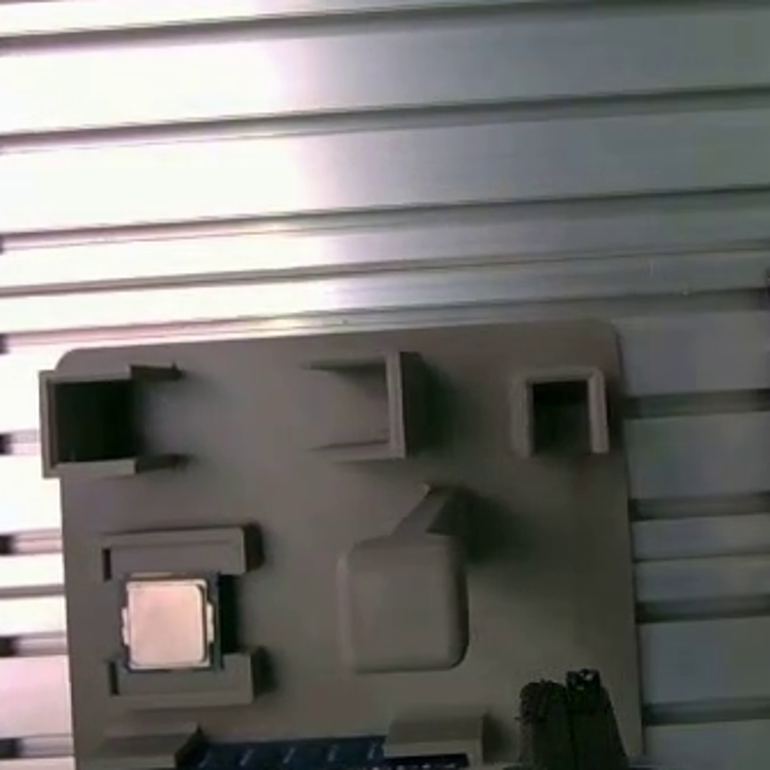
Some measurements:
Width-wise, the cpu comes in at 3 centimetres.
